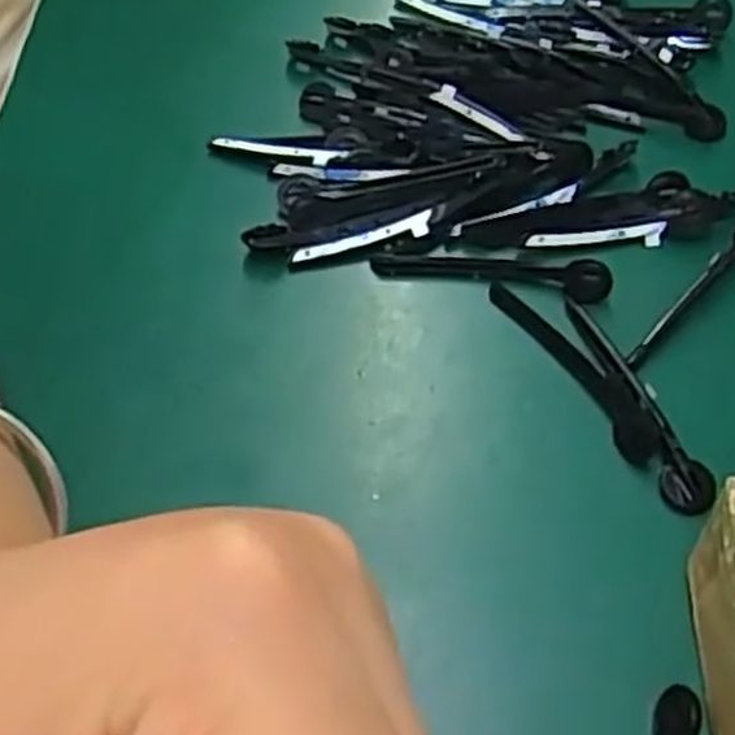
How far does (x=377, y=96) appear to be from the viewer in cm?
34.4

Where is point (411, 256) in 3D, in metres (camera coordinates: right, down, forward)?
(0.014, -0.036, 0.315)

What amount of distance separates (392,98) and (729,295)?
133mm

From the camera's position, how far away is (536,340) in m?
0.294

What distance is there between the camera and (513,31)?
35.9 cm

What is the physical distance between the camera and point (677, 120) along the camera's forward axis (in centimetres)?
33.2

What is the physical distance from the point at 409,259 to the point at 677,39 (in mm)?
137

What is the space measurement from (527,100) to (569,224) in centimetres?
5.5

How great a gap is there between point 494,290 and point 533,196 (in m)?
0.037

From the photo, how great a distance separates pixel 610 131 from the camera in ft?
1.106

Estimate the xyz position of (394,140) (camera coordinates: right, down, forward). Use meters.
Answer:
(0.009, -0.077, 0.331)

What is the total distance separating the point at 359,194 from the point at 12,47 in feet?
1.549

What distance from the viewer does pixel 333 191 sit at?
326mm

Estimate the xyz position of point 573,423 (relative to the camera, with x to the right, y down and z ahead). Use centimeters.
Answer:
(5.9, 1.6, 27.9)

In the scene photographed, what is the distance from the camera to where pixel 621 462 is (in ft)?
0.891

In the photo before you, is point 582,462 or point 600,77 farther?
point 600,77

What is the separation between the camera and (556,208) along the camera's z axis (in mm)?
317

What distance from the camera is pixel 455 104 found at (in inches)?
13.18

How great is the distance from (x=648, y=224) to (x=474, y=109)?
0.072m
